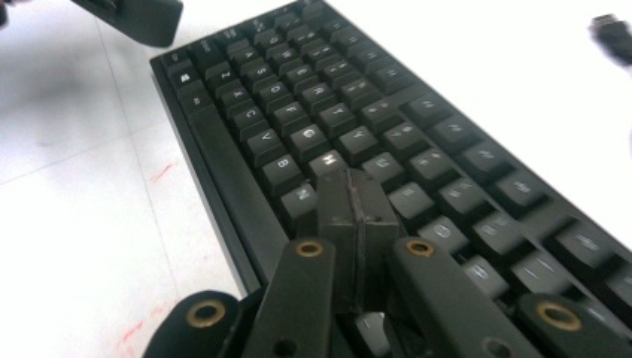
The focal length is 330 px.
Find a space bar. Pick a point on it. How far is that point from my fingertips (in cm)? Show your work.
Where the fingertips would meet: at (341, 197), depth ≈ 11.2 cm
Space bar: at (260, 230), depth ≈ 13.1 cm
Forward = object depth - fingertip depth = 13.1 - 11.2 = 1.9 cm
Right of the fingertips ≈ -3.1 cm
Down from the fingertips ≈ 1.4 cm
Straight-line distance = √(forward² + right² + down²) = √(1.9² + (-3.1)² + 1.4²) = 3.9 cm
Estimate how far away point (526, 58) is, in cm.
20.7
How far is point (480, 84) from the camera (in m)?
0.196
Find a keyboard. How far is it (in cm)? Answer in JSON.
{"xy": [297, 105], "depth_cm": 16.6}
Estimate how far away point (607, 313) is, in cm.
9.9
